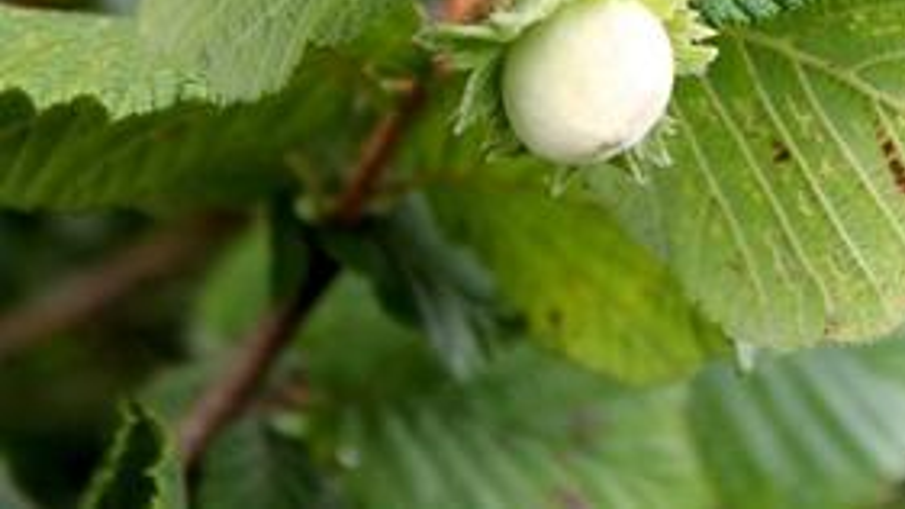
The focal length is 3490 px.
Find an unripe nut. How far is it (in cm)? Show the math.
Location: (587, 82)
Endpoints: (516, 133), (661, 27)
Apparent span = √((661 − 516)² + (133 − 27)²) = 180 px
Real span ≈ 1.6 cm
Depth = focal length × real span / apparent span = 3490 × 1.6 / 180 = 31.0 cm
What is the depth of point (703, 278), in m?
0.36
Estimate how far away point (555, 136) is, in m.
0.32
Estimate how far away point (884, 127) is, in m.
0.34
